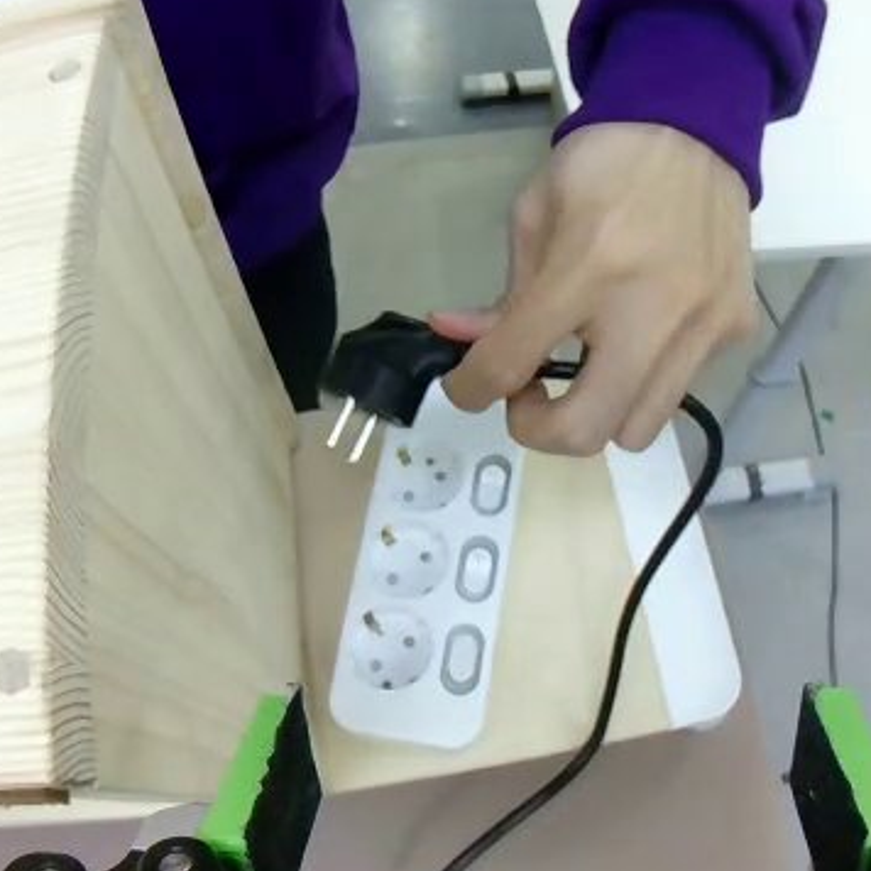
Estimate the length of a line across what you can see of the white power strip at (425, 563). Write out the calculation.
True size ≈ 6.7 cm
Edge pixels: (358, 552), (503, 576)
Apparent size = √((503 − 358)² + (576 − 552)²) = 147 px
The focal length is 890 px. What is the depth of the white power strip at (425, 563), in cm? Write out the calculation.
Distance = focal length × true size ÷ apparent size = 890 × 6.7 ÷ 147 = 40.6 cm
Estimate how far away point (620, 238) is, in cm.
26.5
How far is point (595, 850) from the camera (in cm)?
43.9
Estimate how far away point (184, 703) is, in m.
0.208
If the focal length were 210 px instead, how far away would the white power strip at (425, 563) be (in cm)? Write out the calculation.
Distance = focal length × true size ÷ apparent size = 210 × 6.7 ÷ 147 = 9.6 cm
